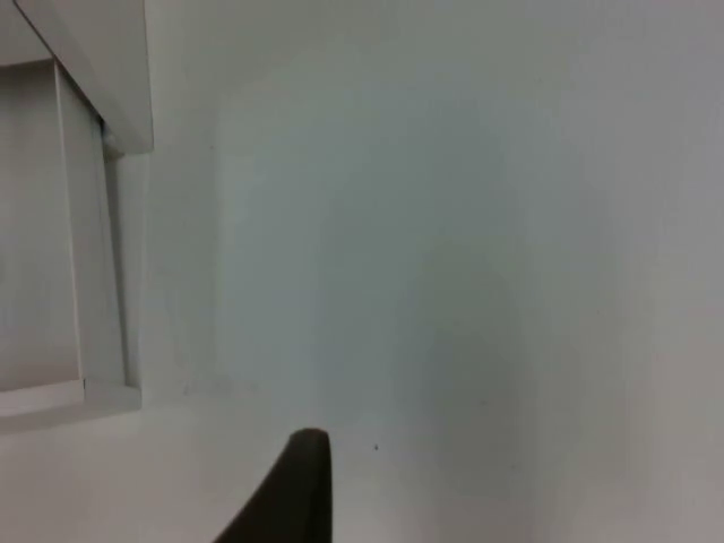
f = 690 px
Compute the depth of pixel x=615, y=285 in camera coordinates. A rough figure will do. 16 inches.
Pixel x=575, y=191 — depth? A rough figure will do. 16 inches.
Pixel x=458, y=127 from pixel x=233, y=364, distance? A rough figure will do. 8 inches.
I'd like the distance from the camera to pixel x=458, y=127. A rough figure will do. 17 inches.
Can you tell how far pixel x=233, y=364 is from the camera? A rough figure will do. 15 inches.
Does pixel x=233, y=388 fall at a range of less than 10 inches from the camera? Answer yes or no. No.
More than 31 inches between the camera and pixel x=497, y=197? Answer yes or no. No.
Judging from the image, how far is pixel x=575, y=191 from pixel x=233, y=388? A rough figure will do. 9 inches.
